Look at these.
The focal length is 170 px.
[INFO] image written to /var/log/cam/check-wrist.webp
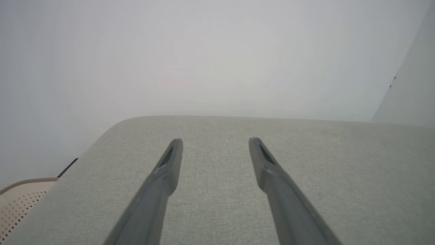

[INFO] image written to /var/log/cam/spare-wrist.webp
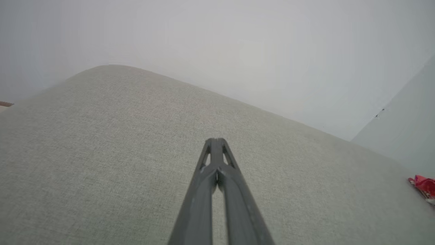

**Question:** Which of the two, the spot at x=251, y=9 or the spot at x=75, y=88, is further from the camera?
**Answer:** the spot at x=251, y=9

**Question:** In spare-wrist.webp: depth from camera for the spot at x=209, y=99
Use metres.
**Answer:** around 0.420 m

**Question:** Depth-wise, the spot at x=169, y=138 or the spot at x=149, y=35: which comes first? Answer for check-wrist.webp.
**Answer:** the spot at x=169, y=138

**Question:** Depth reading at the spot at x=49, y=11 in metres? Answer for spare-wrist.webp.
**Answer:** around 0.507 m

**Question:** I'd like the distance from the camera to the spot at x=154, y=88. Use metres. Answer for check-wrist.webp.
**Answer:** around 0.623 m

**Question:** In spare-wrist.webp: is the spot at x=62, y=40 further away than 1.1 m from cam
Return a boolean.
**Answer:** false

